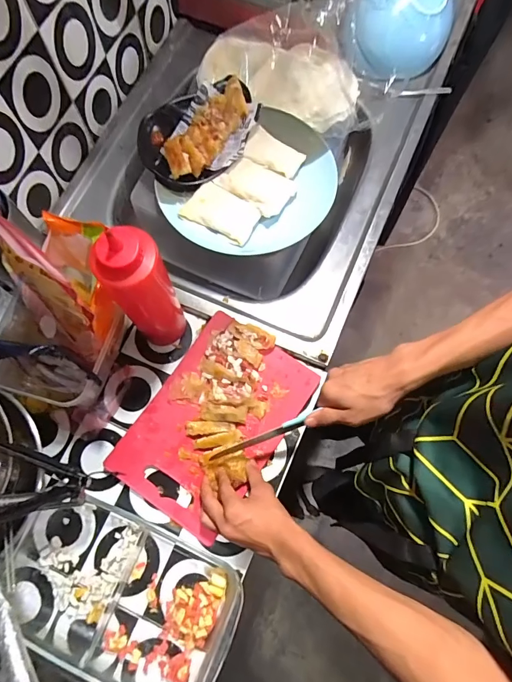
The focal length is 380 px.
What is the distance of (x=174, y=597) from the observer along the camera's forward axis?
0.45m

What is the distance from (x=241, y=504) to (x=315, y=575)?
108 millimetres

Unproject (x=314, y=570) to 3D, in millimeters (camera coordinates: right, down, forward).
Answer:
(59, 240, 378)

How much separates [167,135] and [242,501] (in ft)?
1.74

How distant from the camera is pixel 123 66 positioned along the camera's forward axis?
25.04 inches

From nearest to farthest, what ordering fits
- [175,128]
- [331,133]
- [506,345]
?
[506,345] < [175,128] < [331,133]

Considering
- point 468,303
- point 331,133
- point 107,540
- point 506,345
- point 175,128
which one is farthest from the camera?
point 468,303

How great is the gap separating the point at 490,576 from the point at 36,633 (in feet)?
1.65

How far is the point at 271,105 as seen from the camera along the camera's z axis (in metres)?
0.61

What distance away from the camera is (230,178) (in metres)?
0.58

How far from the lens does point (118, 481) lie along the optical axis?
1.629ft

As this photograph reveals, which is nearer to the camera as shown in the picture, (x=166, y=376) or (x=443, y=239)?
(x=166, y=376)

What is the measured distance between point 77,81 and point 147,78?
165 mm

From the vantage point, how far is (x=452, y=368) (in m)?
0.39

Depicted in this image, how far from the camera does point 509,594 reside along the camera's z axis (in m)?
0.28

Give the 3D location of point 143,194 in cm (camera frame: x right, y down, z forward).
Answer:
(-17.8, -22.4, 59.2)

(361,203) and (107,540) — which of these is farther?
(361,203)

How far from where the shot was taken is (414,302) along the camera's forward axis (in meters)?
1.43

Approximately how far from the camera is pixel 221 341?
21.21 inches

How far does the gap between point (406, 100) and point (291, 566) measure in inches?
30.57

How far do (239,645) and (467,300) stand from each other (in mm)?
1379

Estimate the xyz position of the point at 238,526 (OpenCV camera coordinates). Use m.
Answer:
(-0.022, 0.214, 0.417)

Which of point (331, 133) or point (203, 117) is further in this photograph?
point (331, 133)
